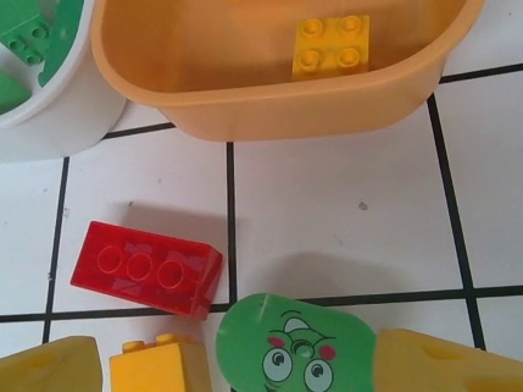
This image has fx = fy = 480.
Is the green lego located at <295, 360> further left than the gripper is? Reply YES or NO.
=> NO
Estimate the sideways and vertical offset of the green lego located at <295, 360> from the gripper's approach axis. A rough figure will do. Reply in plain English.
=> To line the gripper up with the green lego located at <295, 360> in its own frame, it should move 2 cm to the right and 6 cm down.
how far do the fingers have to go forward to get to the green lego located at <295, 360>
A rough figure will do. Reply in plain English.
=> The axial distance from the jaws to the green lego located at <295, 360> is 6 cm.
